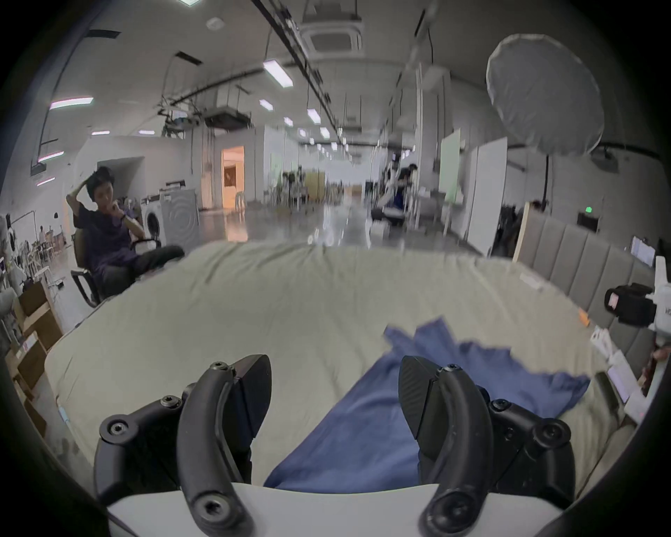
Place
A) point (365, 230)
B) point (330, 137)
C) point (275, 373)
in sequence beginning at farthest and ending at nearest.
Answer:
point (330, 137) > point (365, 230) > point (275, 373)

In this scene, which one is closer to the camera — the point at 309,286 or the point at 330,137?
the point at 309,286

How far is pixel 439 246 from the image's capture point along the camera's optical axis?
9.738 feet

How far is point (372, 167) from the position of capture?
6.71 m

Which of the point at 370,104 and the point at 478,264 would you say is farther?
the point at 370,104

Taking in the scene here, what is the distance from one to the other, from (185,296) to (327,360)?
49.6 centimetres

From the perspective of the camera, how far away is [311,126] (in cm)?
630.7

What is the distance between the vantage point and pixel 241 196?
5877 mm

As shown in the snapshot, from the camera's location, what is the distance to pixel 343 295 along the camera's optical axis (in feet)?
1.91

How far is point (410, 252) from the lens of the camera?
982 millimetres

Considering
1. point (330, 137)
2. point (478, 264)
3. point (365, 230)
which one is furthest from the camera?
point (330, 137)

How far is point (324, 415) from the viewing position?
251 mm

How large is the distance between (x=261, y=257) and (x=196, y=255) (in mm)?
380

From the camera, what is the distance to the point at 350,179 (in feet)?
23.10

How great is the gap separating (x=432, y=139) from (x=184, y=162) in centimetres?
830.4

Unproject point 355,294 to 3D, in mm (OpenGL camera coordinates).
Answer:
(59, -77, -589)

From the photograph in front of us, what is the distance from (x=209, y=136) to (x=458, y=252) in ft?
27.65

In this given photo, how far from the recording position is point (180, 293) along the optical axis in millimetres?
522

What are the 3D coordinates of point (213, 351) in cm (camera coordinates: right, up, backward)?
(-25.5, -17.2, -34.3)

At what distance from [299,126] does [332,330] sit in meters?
8.24

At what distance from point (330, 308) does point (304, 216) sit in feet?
15.47

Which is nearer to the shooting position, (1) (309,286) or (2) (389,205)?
(1) (309,286)

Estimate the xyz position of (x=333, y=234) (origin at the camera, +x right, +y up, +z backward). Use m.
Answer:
(-0.033, 0.603, -3.448)
